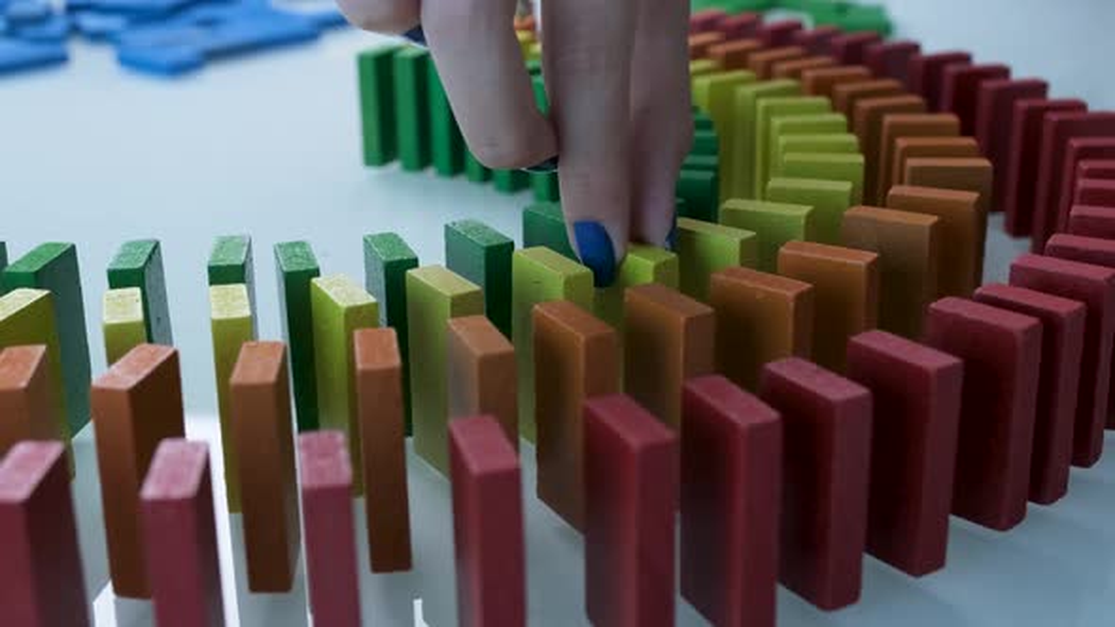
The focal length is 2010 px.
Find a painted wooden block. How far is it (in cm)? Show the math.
Location: (131, 452)
Edge pixels: (118, 595), (144, 344)
Size in the image = sqrt((144 - 118)^2 + (595 - 344)^2) = 252 px
Real size: about 4.8 cm
Distance from the camera = focal length * real size / size in the image = 2010 * 4.8 / 252 = 38.3 cm
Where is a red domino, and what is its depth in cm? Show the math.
Location: (821, 480)
Edge pixels: (811, 363), (830, 609)
Size in the image = sqrt((830 - 811)^2 + (609 - 363)^2) = 247 px
Real size: about 4.7 cm
Distance from the camera = focal length * real size / size in the image = 2010 * 4.7 / 247 = 38.2 cm
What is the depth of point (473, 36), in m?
0.401
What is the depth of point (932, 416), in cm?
38.7
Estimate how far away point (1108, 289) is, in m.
0.426
